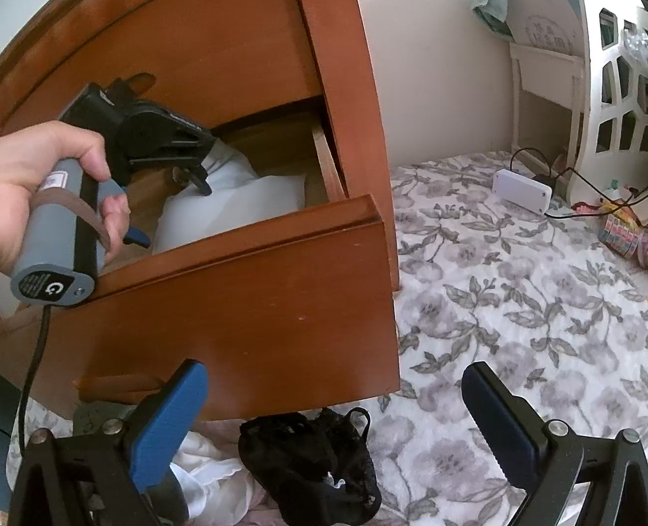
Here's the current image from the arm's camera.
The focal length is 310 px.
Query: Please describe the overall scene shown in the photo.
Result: A hand holds a grey and black gripper device over an open drawer in a reddish-brown wooden cabinet, with a pale cloth item at the drawer. Below and to the right is a surface covered in floral fabric, on which a black cloth item and other fabrics lie. A white device with black cables and a white piece of furniture with cut-out openings appear in the background.
Query: Is the spot at <476, 38> or the floral bedsheet @ <525, 319> the nearer one?
Result: the floral bedsheet @ <525, 319>
Query: Could you estimate how far the spot at <143, 413> is from the camera?
Result: 2.8 inches
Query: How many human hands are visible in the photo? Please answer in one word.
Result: One
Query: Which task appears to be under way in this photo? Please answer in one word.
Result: Storing
Query: Give me the depth of the drawer @ <253, 310>.
Result: 4.7 inches
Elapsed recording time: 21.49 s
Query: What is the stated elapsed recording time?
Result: 21.49 seconds
Query: What's the camera depth reading for the spot at <217, 522>?
Result: 7.2 inches
